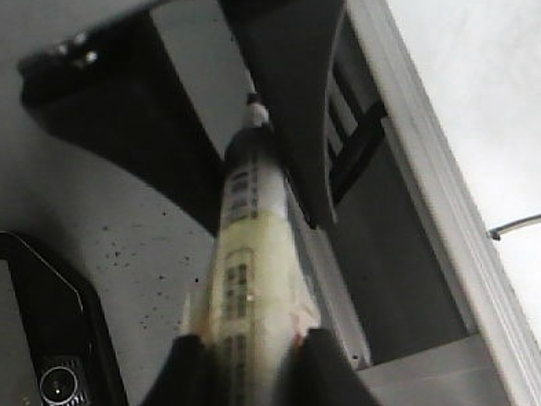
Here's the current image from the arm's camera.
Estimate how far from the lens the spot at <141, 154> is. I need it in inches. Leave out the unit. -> 5.3
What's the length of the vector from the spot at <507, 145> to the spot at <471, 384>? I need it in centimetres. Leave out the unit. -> 19.8
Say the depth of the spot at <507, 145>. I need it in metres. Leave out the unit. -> 0.293
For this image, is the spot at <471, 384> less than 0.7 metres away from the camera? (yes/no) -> yes
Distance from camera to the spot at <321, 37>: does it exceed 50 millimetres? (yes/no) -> yes
